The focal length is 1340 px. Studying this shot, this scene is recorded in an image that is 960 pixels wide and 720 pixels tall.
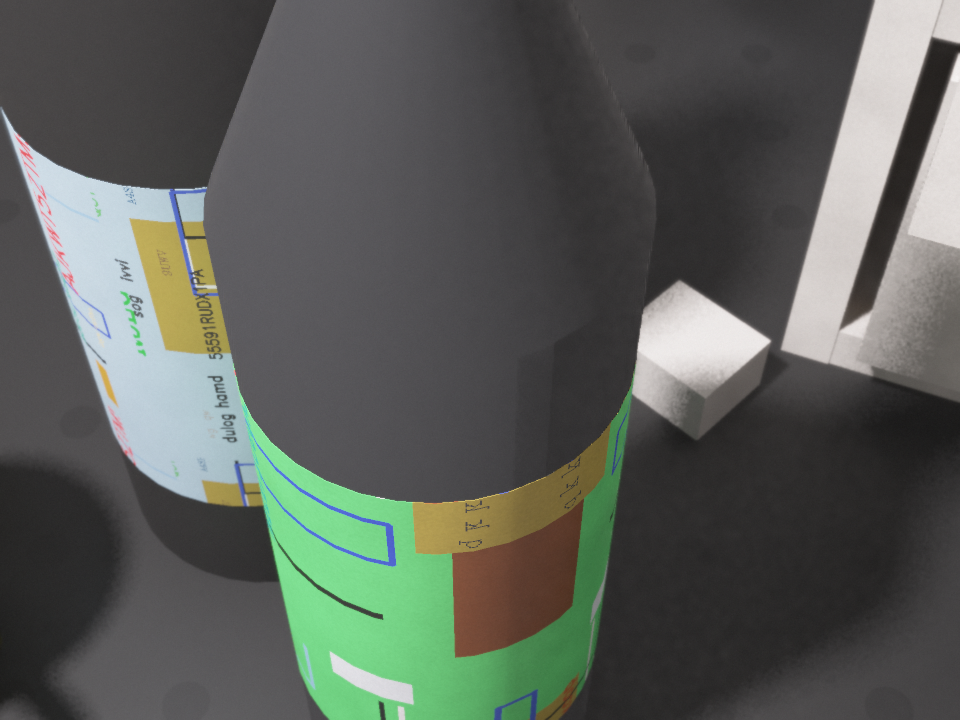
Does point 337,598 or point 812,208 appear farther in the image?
point 812,208

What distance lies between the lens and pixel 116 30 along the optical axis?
24.1 centimetres

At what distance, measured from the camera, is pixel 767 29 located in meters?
0.561

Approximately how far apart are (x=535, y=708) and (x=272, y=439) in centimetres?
10.7

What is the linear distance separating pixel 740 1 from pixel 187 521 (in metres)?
0.342

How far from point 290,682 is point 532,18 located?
23.8 cm

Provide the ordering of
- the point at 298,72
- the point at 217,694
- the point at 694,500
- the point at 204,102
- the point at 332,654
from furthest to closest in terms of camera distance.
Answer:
the point at 694,500
the point at 217,694
the point at 332,654
the point at 204,102
the point at 298,72

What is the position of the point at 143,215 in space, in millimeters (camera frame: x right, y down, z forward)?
(-70, -30, 277)

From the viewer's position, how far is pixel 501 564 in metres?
0.247

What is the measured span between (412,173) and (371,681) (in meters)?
0.138

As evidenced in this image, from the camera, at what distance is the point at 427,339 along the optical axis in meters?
0.198

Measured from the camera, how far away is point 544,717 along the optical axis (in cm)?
31.1

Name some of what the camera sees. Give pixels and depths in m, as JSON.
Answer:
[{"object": "block", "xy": [695, 360], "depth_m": 0.416}]

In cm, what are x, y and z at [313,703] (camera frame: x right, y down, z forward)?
(-4.1, 8.4, 32.7)

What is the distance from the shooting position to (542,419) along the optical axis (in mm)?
218

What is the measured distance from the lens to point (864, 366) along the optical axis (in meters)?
0.439

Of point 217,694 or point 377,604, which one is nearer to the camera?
point 377,604

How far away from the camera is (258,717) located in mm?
363
